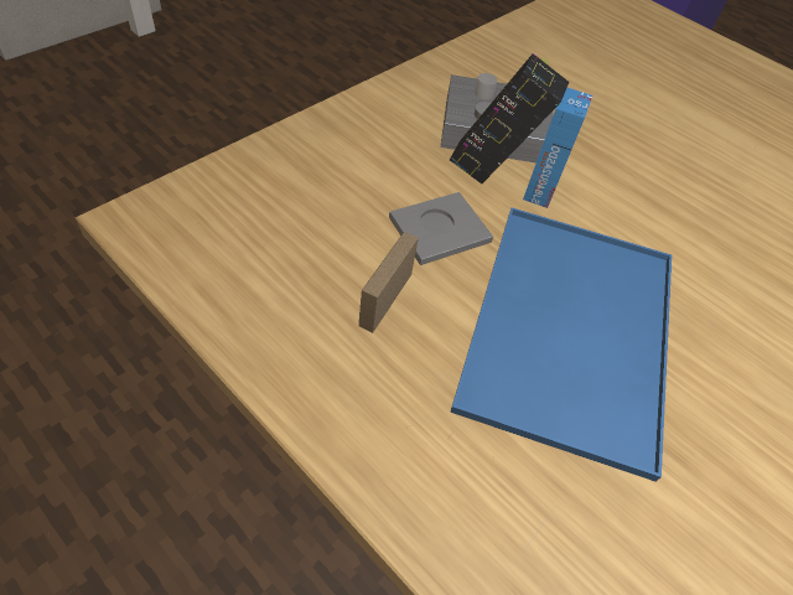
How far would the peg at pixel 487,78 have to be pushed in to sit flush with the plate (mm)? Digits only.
22
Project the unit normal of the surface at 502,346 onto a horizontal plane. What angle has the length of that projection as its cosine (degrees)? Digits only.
90
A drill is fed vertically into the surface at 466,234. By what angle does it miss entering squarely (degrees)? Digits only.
0
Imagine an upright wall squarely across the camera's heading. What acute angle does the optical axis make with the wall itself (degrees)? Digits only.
38
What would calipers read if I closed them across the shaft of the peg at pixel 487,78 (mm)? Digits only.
25
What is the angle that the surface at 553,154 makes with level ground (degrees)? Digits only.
90
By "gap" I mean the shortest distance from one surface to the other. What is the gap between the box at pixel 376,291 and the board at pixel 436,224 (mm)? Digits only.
17
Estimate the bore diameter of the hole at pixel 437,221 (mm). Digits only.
37
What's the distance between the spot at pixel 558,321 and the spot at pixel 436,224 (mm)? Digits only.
167
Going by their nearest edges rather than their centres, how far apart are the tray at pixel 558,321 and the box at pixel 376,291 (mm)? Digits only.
77
